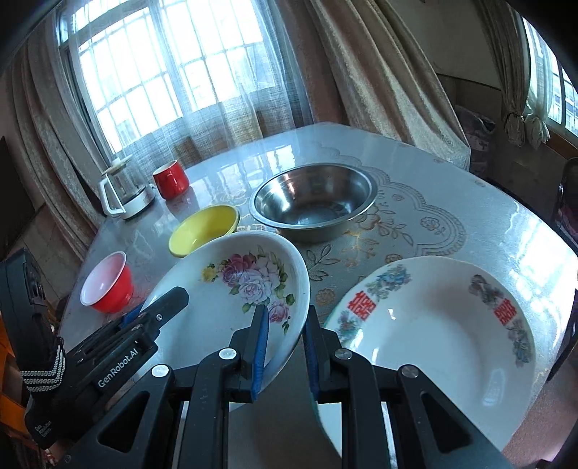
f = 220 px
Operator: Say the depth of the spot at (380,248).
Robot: Close to 25.6 cm.
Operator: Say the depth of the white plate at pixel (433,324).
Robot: Close to 15.8 cm.
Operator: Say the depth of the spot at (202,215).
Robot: Close to 34.7 cm.
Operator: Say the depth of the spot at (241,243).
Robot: Close to 18.1 cm.
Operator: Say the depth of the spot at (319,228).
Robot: Close to 24.6 cm.
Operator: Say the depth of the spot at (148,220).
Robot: Close to 49.2 cm.
